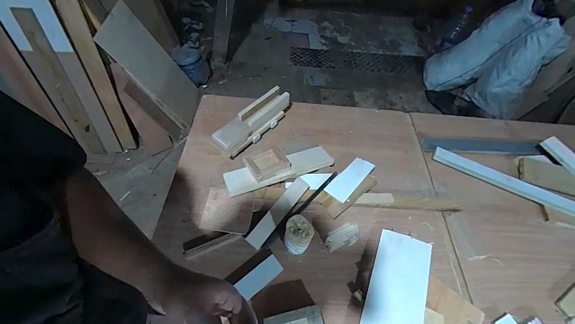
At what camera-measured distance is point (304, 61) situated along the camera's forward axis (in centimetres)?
237.8

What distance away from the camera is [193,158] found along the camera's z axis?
2.549 feet

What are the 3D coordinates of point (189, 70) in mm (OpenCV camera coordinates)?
(-780, -726, 1983)

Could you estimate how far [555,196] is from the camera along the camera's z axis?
0.76 metres

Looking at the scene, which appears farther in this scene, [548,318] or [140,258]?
[548,318]

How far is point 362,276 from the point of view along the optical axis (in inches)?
23.78

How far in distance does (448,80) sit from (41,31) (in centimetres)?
274.4

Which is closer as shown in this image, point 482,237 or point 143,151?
point 482,237

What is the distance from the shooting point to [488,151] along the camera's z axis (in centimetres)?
87.4

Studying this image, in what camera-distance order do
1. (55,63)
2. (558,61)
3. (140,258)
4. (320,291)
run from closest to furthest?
(140,258) < (320,291) < (55,63) < (558,61)

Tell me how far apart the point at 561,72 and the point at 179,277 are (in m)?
2.83

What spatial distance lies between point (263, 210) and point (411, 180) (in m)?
0.47

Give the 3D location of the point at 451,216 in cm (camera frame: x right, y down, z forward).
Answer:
(46.9, 15.6, 71.2)

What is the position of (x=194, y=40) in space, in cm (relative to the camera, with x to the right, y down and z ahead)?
(-94.3, -122.8, 252.5)

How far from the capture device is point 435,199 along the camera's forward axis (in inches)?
29.21

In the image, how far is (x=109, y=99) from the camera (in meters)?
1.50

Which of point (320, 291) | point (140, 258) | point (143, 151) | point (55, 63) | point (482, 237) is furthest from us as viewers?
point (143, 151)

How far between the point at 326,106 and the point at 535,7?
1.98 metres

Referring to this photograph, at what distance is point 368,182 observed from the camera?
2.409ft

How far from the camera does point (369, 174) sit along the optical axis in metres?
0.75

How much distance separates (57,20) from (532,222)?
2.10 meters

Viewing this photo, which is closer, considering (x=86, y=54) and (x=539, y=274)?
(x=539, y=274)

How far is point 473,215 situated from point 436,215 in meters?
0.11
